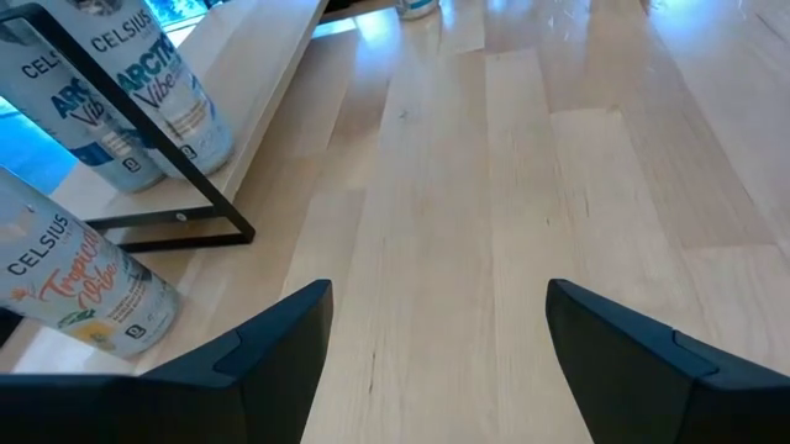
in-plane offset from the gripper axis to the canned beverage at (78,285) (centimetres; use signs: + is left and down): +18.7, +5.0
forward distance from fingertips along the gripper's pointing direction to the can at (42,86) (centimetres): 15.2
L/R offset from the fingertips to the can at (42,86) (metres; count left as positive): +0.223
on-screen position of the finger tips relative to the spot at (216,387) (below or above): above
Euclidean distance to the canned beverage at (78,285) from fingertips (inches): 8.5
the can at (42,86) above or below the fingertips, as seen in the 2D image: above
